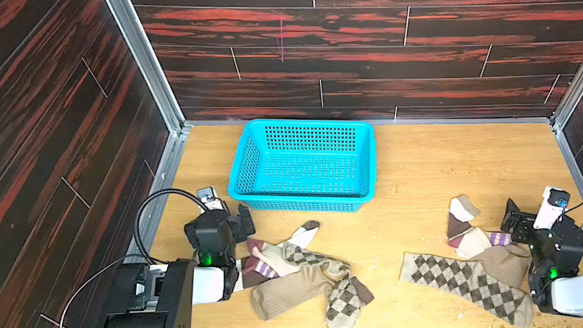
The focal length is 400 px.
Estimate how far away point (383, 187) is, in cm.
107.4
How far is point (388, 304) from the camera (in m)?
0.88
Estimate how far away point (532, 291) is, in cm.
72.3
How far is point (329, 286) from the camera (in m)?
0.88
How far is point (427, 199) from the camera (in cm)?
105.4
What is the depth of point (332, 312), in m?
0.85
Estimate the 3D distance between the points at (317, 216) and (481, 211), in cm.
42.2
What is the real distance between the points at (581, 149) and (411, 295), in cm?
67.8
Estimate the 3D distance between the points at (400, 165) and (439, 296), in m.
0.37
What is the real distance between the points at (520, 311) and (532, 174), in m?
0.40
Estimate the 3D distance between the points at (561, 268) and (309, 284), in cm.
51.2
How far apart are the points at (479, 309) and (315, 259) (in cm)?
37.7
